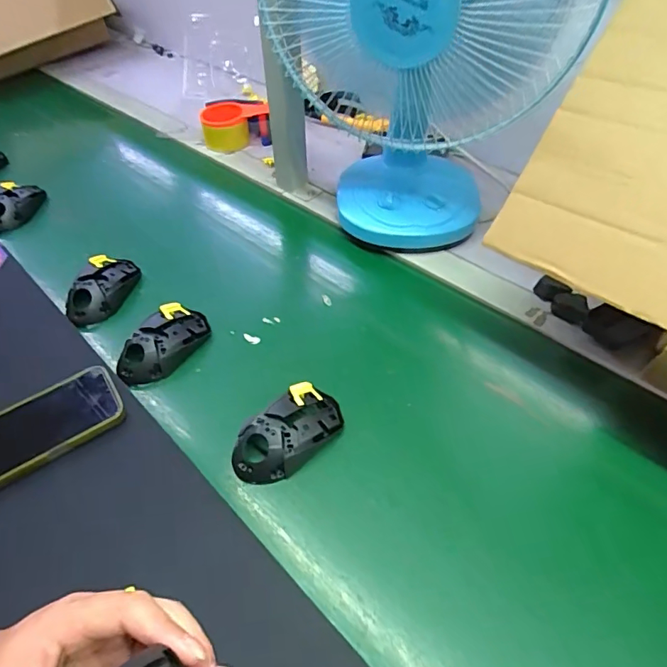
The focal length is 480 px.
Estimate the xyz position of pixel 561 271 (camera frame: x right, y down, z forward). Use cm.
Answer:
(19.9, -5.4, 44.0)

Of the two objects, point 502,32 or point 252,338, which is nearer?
point 502,32

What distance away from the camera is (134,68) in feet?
3.637

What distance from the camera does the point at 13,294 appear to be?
0.592m

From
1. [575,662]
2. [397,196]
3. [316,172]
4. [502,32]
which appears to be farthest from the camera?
[316,172]

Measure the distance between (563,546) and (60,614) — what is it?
38.3 centimetres

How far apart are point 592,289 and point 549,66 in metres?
0.234

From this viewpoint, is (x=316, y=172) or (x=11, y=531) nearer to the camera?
(x=11, y=531)

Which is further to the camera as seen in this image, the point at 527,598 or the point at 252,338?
the point at 252,338

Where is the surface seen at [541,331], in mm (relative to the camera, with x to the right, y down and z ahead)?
(240, -2, 580)

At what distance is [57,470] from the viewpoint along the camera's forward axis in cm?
43.5

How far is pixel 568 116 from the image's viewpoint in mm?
446

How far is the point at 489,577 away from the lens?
1.350ft

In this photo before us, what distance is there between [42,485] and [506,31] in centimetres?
59.4

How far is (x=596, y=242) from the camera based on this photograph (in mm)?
427

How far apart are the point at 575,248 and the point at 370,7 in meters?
0.290

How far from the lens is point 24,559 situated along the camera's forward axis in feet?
1.270

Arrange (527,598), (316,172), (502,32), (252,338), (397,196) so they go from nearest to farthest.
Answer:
(527,598), (502,32), (252,338), (397,196), (316,172)

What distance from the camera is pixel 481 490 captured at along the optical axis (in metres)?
0.452

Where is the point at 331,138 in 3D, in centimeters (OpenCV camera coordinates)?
(-0.8, -35.1, 88.0)

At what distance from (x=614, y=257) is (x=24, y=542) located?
21.95 inches

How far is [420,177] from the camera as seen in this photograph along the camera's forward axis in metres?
0.703

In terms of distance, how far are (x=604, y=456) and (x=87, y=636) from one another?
43.3 centimetres
